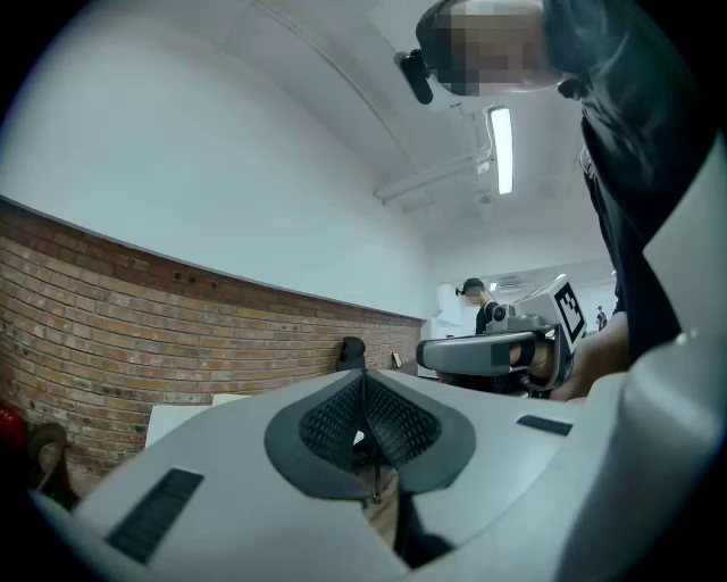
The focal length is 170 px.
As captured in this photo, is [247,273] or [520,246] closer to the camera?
[247,273]

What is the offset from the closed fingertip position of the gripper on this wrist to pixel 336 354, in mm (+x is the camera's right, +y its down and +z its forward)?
(-223, 494, 1256)

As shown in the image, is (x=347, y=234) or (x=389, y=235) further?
(x=389, y=235)

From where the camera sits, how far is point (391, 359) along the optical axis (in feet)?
6.800

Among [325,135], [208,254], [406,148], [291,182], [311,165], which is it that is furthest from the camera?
[406,148]

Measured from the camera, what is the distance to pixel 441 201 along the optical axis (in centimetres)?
242.1

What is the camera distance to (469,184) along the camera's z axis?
201.1cm

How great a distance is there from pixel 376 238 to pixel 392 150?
1.132 m

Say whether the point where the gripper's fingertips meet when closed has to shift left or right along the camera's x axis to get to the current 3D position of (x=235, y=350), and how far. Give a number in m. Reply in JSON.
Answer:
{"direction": "left", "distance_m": 0.696}

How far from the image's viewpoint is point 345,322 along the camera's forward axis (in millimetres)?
1503

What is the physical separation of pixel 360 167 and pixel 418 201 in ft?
3.749

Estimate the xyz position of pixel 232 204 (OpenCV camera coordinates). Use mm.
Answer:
(-674, -437, 708)

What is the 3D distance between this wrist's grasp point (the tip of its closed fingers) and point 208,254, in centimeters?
89.8

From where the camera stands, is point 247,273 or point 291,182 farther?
point 291,182

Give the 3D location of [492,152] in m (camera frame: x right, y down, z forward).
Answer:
(1.544, -1.617, 1.426)

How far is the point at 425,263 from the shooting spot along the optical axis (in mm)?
3260

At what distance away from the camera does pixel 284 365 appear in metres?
0.995

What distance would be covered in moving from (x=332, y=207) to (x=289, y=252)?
0.607m

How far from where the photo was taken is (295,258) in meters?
1.015

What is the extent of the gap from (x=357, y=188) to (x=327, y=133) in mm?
661

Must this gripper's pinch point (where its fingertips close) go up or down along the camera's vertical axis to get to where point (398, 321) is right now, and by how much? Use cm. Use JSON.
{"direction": "down", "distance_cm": 40.2}

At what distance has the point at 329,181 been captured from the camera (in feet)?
4.404

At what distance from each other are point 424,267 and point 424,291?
48.7cm

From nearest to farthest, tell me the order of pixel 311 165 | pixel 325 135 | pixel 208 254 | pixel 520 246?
pixel 208 254 → pixel 311 165 → pixel 325 135 → pixel 520 246

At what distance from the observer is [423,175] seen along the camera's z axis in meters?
1.606

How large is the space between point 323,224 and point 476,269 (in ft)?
9.212

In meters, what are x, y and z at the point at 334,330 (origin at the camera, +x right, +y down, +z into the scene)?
(-0.233, 0.347, 1.386)
